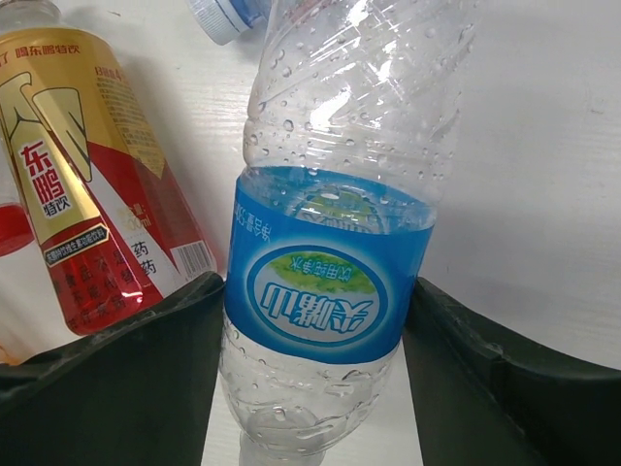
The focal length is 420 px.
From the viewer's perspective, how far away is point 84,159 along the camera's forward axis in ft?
0.610

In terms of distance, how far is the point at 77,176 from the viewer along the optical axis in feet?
0.606

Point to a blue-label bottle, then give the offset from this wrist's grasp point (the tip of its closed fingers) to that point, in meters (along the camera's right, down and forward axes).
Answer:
(348, 107), offset (0.009, -0.050, -0.042)

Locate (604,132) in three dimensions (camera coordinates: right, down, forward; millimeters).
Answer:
(142, -49, 197)

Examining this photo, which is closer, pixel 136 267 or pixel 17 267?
pixel 136 267

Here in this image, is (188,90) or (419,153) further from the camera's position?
(188,90)

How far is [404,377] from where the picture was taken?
0.233m

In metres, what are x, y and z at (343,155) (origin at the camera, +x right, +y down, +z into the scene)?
(0.008, -0.020, 0.107)

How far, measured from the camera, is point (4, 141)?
0.191 meters

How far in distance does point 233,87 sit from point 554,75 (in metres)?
0.165

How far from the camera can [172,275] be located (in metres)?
0.192

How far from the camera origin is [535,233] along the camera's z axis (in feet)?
0.686

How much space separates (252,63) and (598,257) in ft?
0.675

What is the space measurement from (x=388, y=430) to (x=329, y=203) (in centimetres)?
18.6

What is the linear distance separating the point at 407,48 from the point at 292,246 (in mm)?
58

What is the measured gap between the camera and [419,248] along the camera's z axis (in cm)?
11.1

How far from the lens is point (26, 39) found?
18.8 cm

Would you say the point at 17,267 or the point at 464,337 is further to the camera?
the point at 17,267
